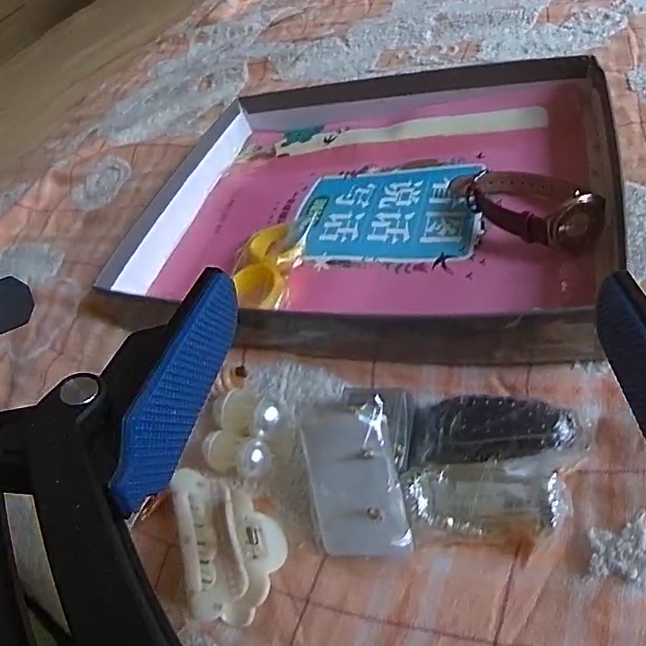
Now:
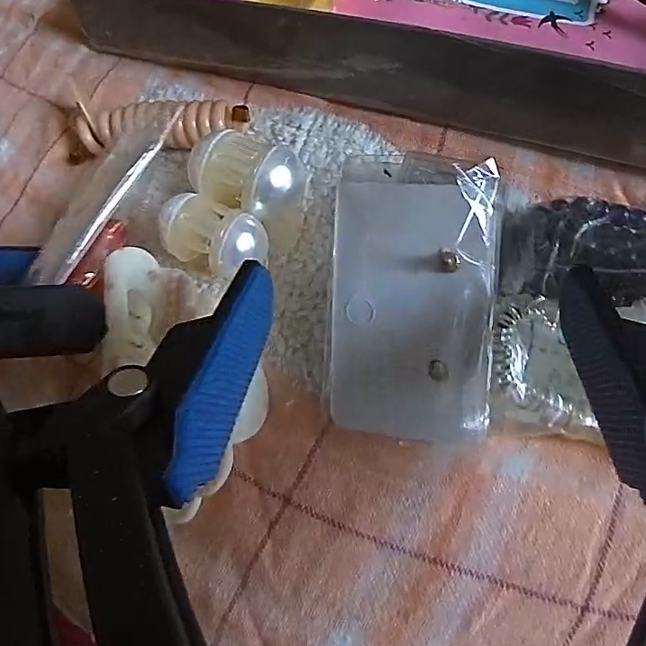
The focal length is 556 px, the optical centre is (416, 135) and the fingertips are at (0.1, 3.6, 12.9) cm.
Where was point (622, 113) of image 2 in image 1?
[490, 332]
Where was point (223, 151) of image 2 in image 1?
[234, 404]
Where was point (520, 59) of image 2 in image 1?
[408, 320]
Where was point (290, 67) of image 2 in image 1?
[266, 338]
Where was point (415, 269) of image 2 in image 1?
[352, 460]
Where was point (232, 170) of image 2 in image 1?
[240, 415]
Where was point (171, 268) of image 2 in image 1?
[212, 477]
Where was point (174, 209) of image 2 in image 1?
[210, 442]
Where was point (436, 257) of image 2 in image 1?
[361, 453]
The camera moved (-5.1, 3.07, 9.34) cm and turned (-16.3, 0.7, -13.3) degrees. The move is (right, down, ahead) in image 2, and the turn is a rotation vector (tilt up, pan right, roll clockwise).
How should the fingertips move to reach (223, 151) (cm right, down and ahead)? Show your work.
In image 1: (234, 404)
Lens distortion: too large to triangulate
Depth ≈ 15.6 cm
Right of the camera ≈ -5.6 cm
Down from the camera ≈ 0.5 cm
Offset = (right, down, depth) - fingertips = (-5.6, 0.5, 15.6) - (0.1, 3.6, 12.9) = (-5.7, -3.1, 2.7) cm
Between the fingers? no
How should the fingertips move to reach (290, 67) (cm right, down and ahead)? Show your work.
In image 1: (266, 338)
Lens distortion: too large to triangulate
Depth ≈ 19.1 cm
Right of the camera = (x - centre x) × depth / focal length = (290 - 416) × 19.1 / 556 = -4.3 cm
Down from the camera = (y - centre y) × depth / focal length = (67 - 135) × 19.1 / 556 = -2.3 cm
Offset = (right, down, depth) - fingertips = (-4.3, -2.3, 19.1) - (0.1, 3.6, 12.9) = (-4.4, -5.9, 6.2) cm
Between the fingers? no
